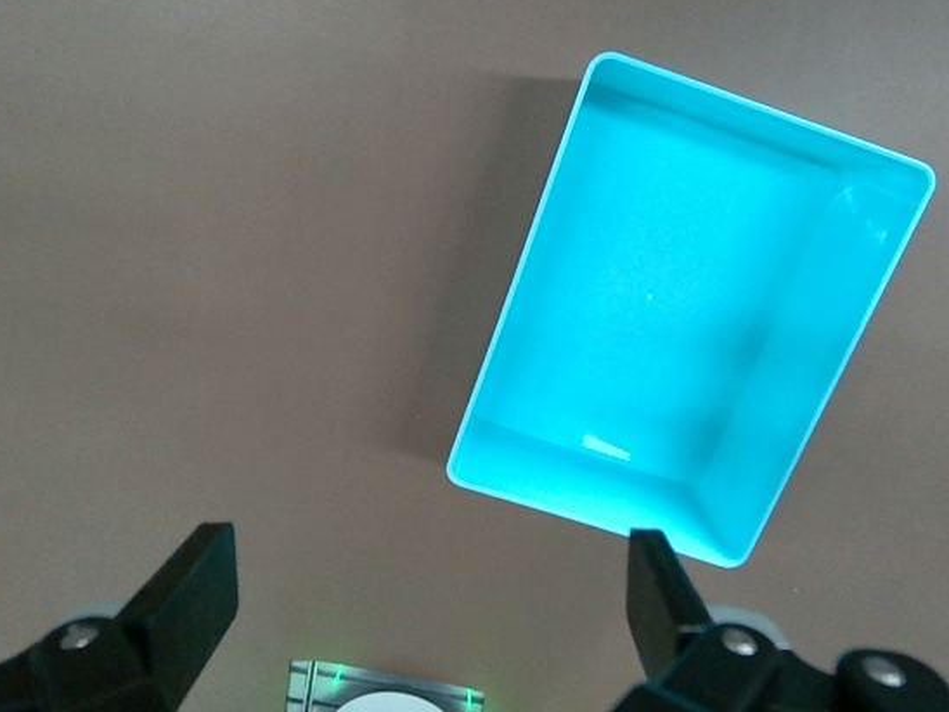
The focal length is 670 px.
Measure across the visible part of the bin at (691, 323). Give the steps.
Physical size ≈ 25.0 cm
Opposite edges: (521, 263), (839, 376)
Apparent size = √((839 - 521)² + (376 - 263)²) = 337 px
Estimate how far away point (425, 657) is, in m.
0.67
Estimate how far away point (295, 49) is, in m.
0.52
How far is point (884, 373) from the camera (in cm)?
57.1
